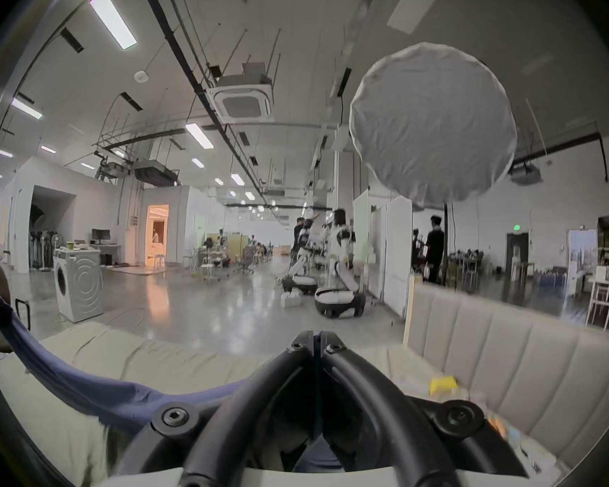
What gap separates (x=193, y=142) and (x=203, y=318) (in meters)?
6.836

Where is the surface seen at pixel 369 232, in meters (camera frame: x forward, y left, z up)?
(4.162, -1.397, 0.248)

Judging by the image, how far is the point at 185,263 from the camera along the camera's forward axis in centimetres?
638.8

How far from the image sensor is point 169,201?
20.858 ft

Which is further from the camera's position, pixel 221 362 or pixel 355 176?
pixel 355 176

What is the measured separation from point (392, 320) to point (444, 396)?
2.181 meters

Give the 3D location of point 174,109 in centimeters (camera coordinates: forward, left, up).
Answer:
(463.1, 418.0, 423.0)

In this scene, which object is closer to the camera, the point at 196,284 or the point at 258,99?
the point at 258,99

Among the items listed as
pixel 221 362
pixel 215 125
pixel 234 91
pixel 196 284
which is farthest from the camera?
pixel 196 284

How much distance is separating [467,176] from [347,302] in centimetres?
223.0

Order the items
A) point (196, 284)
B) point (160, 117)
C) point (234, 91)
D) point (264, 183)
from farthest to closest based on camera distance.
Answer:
point (264, 183) → point (160, 117) → point (196, 284) → point (234, 91)

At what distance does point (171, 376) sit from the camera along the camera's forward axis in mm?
541

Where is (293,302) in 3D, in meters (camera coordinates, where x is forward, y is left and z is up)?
(3.285, 0.192, -0.992)

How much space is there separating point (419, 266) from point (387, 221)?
120.2cm

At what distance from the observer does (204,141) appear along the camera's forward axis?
411.4 cm

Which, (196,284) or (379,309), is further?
(196,284)

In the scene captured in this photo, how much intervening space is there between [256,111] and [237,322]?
10.970 ft

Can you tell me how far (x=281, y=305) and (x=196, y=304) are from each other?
4.752 feet

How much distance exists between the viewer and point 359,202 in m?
4.334

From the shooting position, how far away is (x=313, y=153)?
295.75 inches

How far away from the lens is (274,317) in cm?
267.9

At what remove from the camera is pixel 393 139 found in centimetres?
86.1

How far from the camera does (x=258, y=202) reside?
26.319ft
